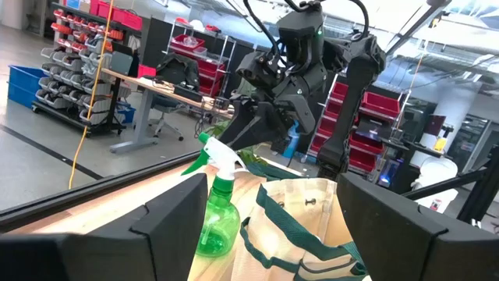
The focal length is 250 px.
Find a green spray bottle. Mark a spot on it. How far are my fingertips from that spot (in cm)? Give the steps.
Where the fingertips would meet: pixel (275, 187), depth ~ 11.0 cm
Green spray bottle: pixel (222, 219), depth ~ 36.8 cm
Forward = object depth - fingertip depth = 36.8 - 11.0 = 25.8 cm
Right of the fingertips ~ -5.3 cm
Down from the fingertips ~ 9.3 cm
Total distance = sqrt(forward**2 + right**2 + down**2) = sqrt(25.8**2 + (-5.3)**2 + 9.3**2) = 27.9 cm
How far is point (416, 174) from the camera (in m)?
3.327
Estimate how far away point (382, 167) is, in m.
3.610
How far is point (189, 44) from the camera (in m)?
4.073
